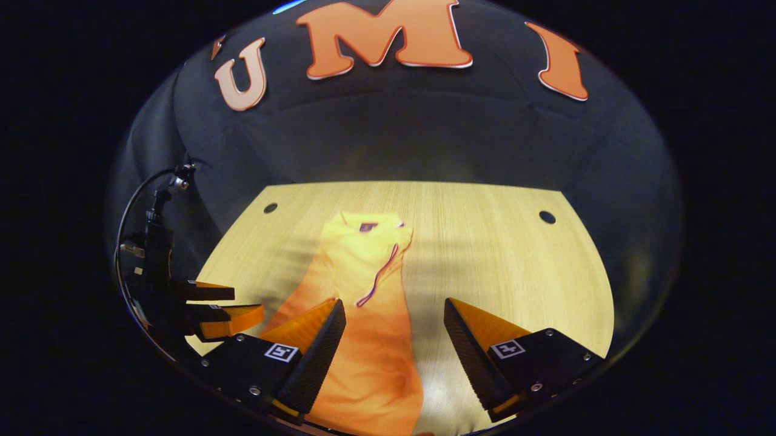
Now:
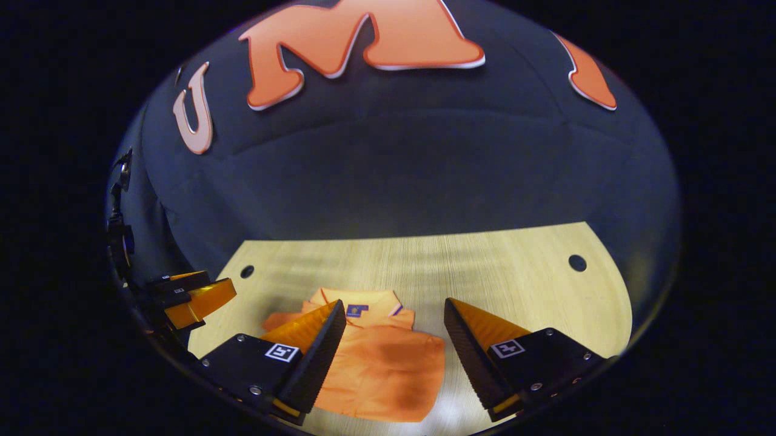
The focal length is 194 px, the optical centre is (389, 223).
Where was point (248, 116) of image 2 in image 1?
[305, 82]
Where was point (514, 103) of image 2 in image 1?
[492, 91]
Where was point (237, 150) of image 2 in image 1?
[284, 106]
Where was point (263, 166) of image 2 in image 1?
[306, 119]
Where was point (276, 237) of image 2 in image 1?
[299, 182]
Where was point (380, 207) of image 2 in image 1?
[392, 155]
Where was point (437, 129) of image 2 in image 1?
[437, 104]
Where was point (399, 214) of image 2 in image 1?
[406, 162]
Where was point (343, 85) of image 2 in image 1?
[379, 71]
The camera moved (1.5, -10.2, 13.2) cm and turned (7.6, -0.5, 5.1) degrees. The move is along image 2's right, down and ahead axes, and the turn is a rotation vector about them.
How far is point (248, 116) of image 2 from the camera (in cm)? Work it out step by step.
Same point in image 1: (305, 82)
Lens distortion: too large to triangulate
Depth: about 22.9 cm
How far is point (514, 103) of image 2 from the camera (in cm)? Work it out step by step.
Same point in image 1: (492, 91)
Lens distortion: too large to triangulate
Depth: about 17.7 cm
